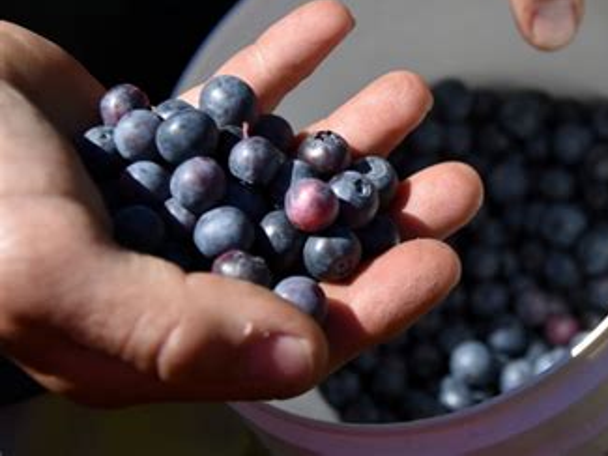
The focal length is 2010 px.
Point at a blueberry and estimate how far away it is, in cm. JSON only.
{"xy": [279, 243], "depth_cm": 46.6}
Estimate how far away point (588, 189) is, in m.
0.632
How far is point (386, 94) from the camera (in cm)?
50.3
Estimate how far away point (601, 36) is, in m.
0.590
